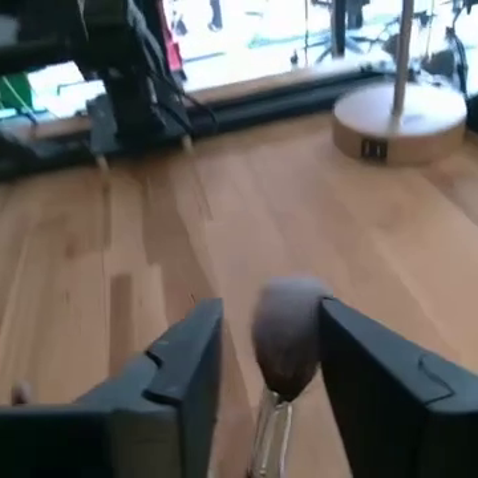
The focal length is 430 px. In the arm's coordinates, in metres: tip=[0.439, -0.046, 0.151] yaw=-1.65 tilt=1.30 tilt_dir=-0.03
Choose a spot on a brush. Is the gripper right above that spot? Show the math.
Brush: pixel (286, 348)
Spot straight below the gripper: (278, 324)
Offset right in the picture ~ 0.001 m
Offset up in the picture ~ -0.006 m
Picture right, in the arm's axes = (cos(yaw), sin(yaw)) = (cos(-1.65), sin(-1.65)) = (-0.079, -0.997)
Picture up, in the arm's axes = (-sin(yaw), cos(yaw)) = (0.997, -0.079)
Move = offset right * picture right + offset up * picture up = 0.001 * (-0.079, -0.997) + (-0.006) * (0.997, -0.079) = (-0.006, -0.001) m
Goal = tip + move = (0.439, -0.046) + (-0.006, -0.001) = (0.433, -0.047) m
Distance to move = sqrt((-0.006)**2 + (-0.001)**2) = 0.006 m
Lined up (within 0.02 m)? 0.006 < 0.02, so yes
